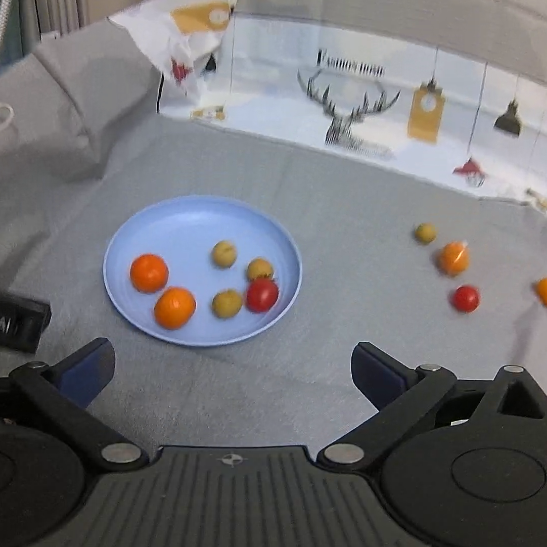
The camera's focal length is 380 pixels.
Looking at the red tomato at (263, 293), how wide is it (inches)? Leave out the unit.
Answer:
1.2
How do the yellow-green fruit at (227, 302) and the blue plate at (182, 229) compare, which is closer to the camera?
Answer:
yellow-green fruit
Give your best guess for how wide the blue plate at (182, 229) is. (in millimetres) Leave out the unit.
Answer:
195
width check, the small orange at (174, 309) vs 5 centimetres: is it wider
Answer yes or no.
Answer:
no
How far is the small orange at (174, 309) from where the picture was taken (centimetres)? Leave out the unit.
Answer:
31.8
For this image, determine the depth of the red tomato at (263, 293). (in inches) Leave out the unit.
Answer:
13.6
